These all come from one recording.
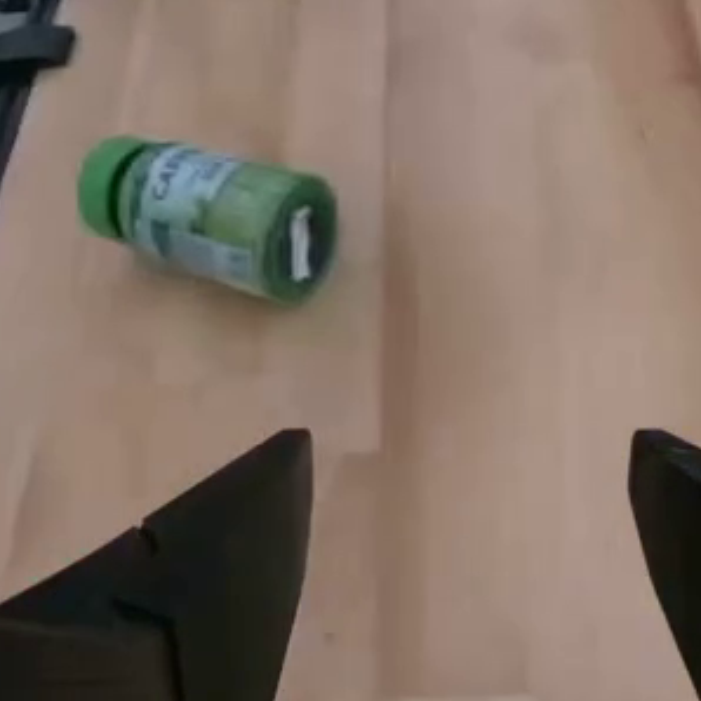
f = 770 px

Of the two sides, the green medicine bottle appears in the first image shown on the left.
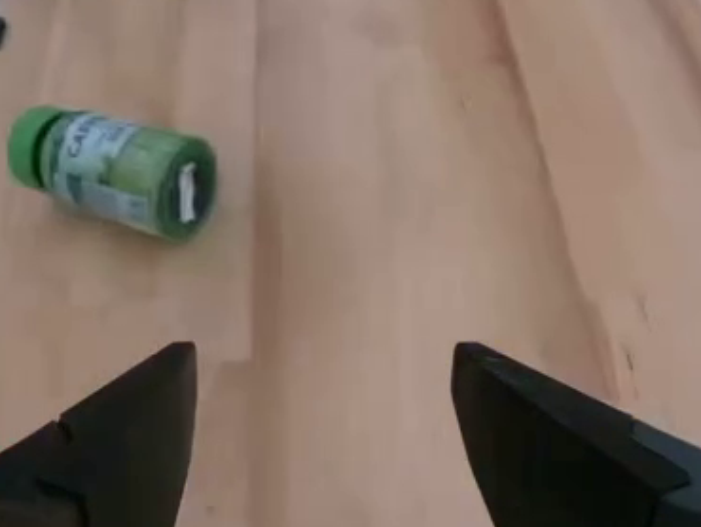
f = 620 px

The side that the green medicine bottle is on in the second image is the left.
